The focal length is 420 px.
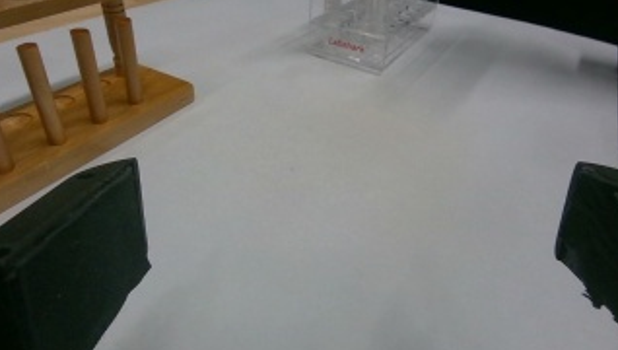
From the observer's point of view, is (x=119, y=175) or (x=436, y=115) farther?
(x=436, y=115)

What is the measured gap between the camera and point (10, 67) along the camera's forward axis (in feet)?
1.137

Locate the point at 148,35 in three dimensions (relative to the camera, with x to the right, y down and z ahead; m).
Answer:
(-0.162, -0.140, 0.421)

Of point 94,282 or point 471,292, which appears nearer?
point 94,282

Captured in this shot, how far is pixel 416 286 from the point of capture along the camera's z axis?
0.202 meters

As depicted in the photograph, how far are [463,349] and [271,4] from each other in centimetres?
47.0

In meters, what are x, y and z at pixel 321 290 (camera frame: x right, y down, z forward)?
(0.006, 0.053, 0.196)

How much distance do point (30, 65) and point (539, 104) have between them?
37.4 centimetres

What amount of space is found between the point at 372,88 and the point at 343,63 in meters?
0.052

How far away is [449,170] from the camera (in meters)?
0.278

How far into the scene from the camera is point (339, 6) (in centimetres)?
38.2

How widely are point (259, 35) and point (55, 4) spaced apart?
0.233 meters

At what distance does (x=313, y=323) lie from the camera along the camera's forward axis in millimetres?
183

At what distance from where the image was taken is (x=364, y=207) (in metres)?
0.243

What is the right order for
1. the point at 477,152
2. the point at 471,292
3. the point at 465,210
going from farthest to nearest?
the point at 477,152 > the point at 465,210 > the point at 471,292

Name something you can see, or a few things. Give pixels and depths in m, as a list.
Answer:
- small red label [346,45]: 0.393 m

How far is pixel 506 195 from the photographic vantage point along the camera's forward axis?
0.261 meters

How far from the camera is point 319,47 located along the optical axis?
16.09 inches
